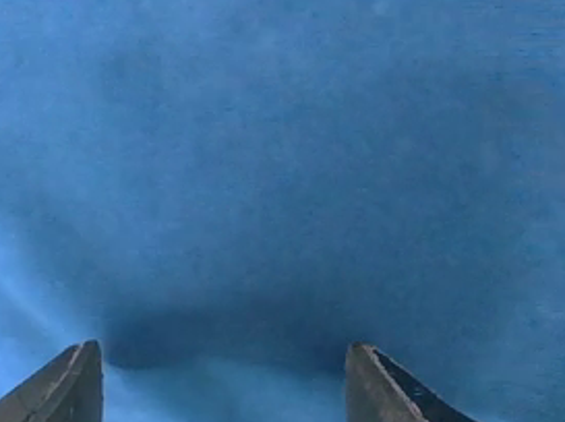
[request] From where this photo was taken, how far away is point (489, 346)?
[reply] 5.6 in
[request] What's the camera depth reading for point (174, 216)?
[reply] 5.5 in
[request] is point (212, 56) further away than 4 in from cam
[reply] yes
[request] please estimate depth for point (481, 199)
[reply] 5.1 in
[request] How far into the scene is point (313, 220), counting from the camera?
[reply] 5.4 in
[request] What's the range from the camera to point (518, 303)?
[reply] 5.4 in
